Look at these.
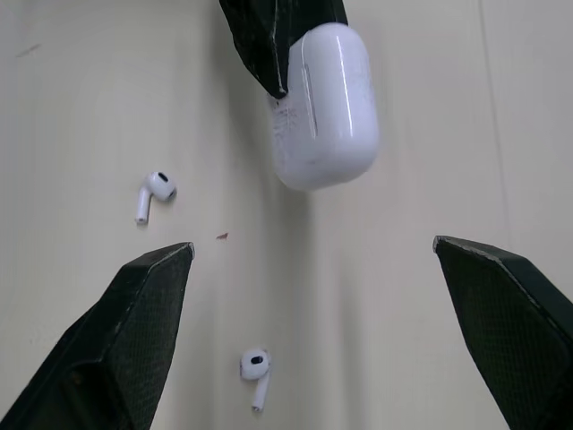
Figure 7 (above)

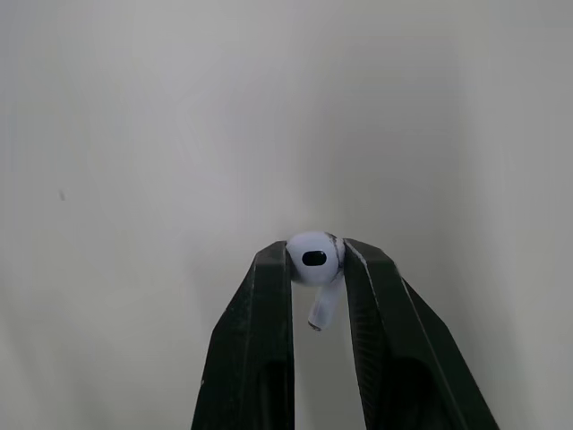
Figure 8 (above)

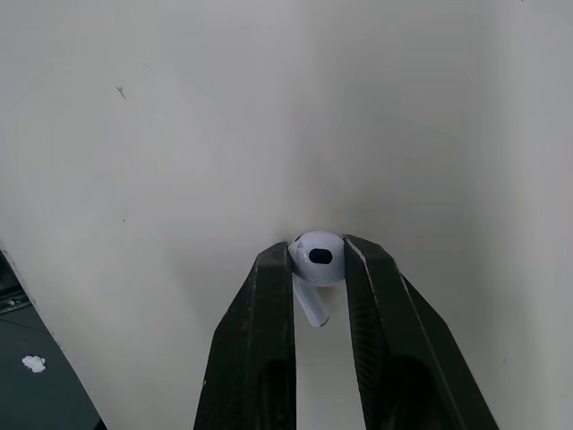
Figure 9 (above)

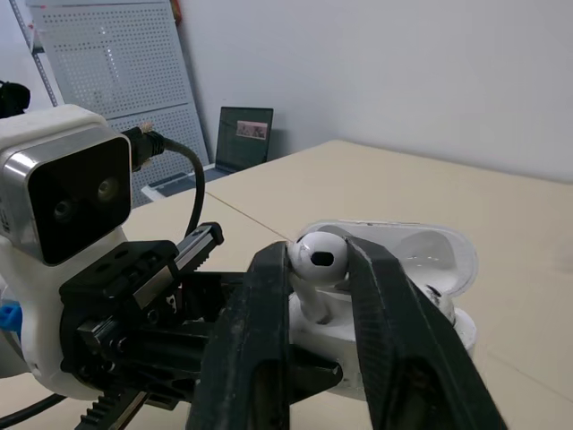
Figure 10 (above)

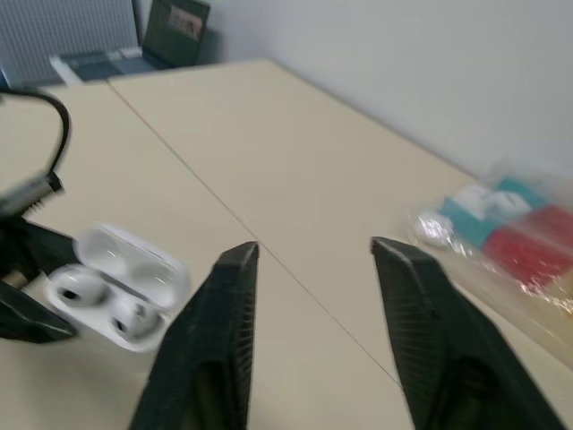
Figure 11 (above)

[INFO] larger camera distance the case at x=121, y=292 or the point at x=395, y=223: the point at x=395, y=223
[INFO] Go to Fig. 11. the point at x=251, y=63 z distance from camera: 81.2cm
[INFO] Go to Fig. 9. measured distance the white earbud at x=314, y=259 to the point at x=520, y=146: 6.1cm
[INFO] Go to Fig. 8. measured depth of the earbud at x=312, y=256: 9.4cm
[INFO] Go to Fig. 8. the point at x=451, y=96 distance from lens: 9.8cm
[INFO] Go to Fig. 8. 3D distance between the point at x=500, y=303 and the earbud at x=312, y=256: 6.4cm
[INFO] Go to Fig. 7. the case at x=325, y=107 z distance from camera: 10.3cm
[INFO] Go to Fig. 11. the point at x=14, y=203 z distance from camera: 18.3cm
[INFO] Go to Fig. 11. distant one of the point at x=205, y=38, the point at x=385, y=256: the point at x=205, y=38
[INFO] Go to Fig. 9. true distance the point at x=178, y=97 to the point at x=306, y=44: 3.4cm
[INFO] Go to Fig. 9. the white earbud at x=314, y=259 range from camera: 9.3cm
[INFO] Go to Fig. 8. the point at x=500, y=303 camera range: 10.9cm
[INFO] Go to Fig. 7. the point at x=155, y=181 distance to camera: 18.3cm
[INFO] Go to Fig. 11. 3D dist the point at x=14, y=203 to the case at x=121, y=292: 9.7cm
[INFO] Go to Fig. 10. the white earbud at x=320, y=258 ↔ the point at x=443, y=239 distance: 4.2cm
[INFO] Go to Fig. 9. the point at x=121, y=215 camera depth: 10.0cm
